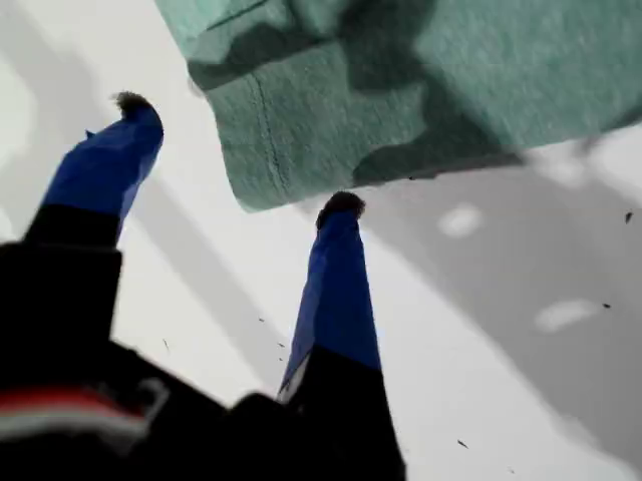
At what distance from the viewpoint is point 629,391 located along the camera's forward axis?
0.142m

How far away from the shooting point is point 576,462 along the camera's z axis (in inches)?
6.55

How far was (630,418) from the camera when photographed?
14.7 cm

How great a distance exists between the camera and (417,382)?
18.2 centimetres

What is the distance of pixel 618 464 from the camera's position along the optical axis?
158 mm

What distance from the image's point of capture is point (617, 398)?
0.145 m

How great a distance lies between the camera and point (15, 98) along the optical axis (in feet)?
0.651
